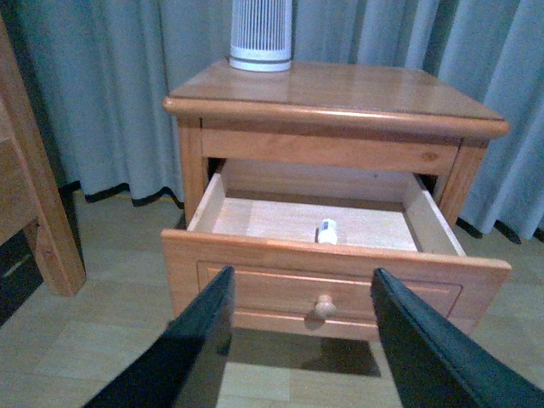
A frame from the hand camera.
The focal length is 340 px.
With the gripper as reference, the knob sits to the right.
In the wrist view, the vertical jog that puts the tool tip in line with the knob is 0.21 m down.
